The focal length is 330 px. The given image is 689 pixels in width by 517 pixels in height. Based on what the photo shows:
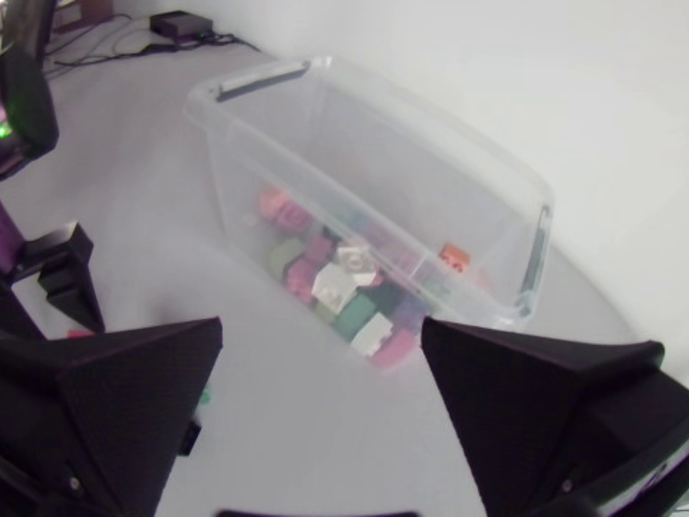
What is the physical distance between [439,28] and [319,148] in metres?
0.335

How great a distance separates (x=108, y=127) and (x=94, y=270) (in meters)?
0.304

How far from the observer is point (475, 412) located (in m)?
0.069

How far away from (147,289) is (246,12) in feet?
2.568

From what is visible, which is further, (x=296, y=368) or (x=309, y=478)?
(x=296, y=368)

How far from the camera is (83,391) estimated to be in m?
0.033

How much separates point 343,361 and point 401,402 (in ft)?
0.228

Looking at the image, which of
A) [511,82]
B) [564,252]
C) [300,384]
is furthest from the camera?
[564,252]

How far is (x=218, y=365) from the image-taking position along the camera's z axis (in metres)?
0.267

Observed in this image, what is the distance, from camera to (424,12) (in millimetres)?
438

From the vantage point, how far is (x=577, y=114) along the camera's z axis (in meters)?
0.376

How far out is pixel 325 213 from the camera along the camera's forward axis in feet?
0.583

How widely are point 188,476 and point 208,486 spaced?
0.018 m

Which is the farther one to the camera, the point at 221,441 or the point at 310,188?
the point at 221,441

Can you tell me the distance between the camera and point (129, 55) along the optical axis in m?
0.585

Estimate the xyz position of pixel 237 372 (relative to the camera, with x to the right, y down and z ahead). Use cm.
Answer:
(-9.4, 10.3, 26.9)

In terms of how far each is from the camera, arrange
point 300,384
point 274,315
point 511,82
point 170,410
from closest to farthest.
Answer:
point 170,410, point 300,384, point 274,315, point 511,82

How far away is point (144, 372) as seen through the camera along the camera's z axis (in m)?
0.051

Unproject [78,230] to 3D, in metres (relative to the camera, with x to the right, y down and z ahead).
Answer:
(-0.168, -0.015, 0.156)

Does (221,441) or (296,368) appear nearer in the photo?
(221,441)

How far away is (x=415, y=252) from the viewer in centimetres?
15.9

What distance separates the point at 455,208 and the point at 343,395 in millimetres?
215

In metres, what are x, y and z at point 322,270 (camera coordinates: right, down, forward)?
(-0.018, 0.010, 0.264)
